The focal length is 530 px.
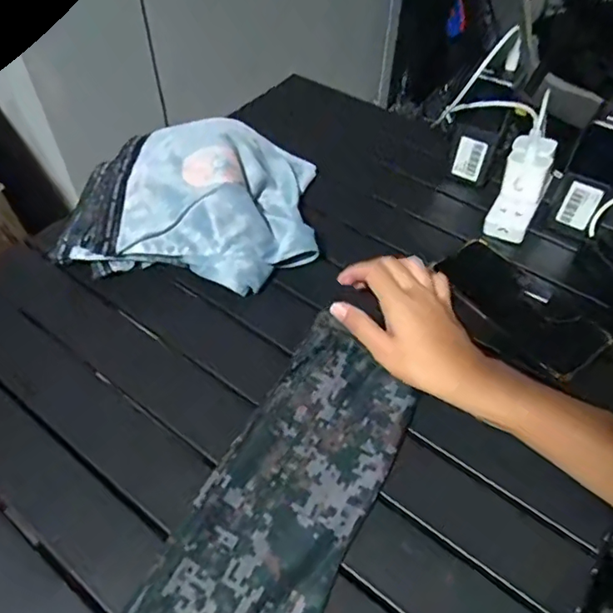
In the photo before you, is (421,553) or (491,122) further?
(491,122)

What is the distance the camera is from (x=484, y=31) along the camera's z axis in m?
1.06

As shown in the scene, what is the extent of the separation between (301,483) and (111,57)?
0.62m

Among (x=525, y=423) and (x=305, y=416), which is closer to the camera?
(x=525, y=423)

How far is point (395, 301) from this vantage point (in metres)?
0.41

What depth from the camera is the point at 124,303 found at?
51.5 cm

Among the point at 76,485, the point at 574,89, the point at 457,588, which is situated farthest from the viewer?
the point at 574,89

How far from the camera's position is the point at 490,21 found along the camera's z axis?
1.04 metres

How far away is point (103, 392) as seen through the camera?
1.486 feet

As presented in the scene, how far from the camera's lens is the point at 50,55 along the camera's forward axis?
26.39 inches

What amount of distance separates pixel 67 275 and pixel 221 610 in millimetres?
350

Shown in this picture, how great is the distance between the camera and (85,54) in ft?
2.29

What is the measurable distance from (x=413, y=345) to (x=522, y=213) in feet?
0.83

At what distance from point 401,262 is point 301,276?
0.403ft

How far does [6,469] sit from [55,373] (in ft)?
0.28

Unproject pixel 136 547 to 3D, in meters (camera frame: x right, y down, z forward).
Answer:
(-0.119, 0.169, 0.374)

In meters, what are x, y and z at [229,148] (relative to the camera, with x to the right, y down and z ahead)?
(-0.081, -0.165, 0.559)

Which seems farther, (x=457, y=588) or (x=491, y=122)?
(x=491, y=122)

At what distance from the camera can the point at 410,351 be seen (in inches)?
15.84

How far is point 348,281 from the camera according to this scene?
45.1 cm

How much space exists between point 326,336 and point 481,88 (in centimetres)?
30.3

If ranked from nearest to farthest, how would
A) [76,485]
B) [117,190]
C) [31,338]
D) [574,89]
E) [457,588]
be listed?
[457,588], [76,485], [31,338], [117,190], [574,89]

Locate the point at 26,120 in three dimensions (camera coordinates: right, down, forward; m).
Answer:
(-0.394, -0.262, 0.751)
